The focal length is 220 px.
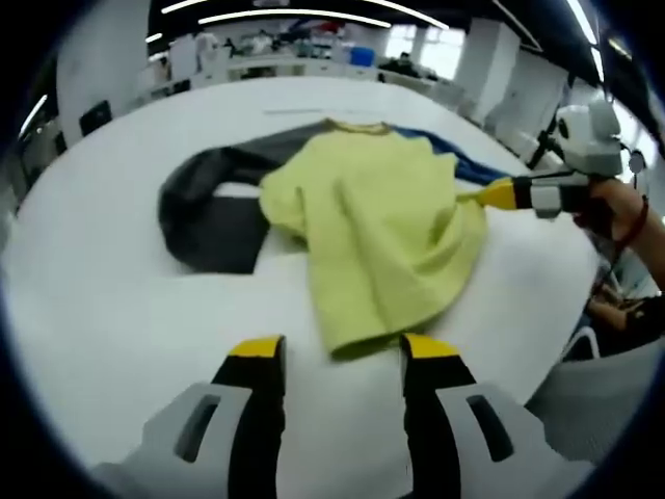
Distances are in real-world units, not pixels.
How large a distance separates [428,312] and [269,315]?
0.342 ft

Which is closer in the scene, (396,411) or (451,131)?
(396,411)

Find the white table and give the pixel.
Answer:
(92, 312)

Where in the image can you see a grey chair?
(613, 395)

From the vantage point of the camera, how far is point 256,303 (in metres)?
0.138

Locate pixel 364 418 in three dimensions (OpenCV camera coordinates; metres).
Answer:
(0.014, 0.100, 0.098)

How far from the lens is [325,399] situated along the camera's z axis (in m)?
0.104

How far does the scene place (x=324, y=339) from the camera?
12.8 centimetres

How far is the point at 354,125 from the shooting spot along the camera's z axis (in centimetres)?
36.3

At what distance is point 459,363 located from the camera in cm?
7.6

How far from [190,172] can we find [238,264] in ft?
0.458

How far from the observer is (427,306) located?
0.135 metres

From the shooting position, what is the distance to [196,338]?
0.370 ft

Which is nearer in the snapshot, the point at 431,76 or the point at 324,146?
the point at 324,146

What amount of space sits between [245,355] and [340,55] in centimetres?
306.6

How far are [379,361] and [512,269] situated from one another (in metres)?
0.184

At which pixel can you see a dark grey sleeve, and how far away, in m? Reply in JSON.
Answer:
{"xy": [203, 203], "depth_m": 0.185}

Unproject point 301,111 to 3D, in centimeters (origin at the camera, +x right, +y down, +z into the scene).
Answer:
(-8.1, -28.0, 40.2)

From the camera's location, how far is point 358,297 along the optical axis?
143mm

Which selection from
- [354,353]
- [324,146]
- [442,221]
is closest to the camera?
[354,353]
